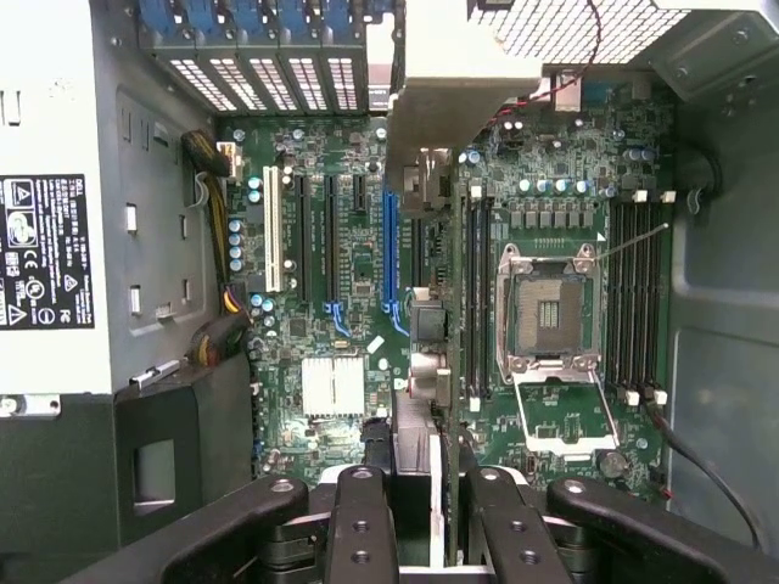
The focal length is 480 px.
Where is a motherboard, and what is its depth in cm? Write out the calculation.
Position in the image: (331, 267)
Opposite edges: (231, 281), (667, 292)
Apparent size = sqrt((667 - 231)^2 + (292 - 281)^2) = 436 px
True size: about 31.7 cm
Distance = focal length * true size / apparent size = 480 * 31.7 / 436 = 34.9 cm
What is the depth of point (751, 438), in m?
0.280
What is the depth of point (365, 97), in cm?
30.5
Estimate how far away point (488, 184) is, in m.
0.343
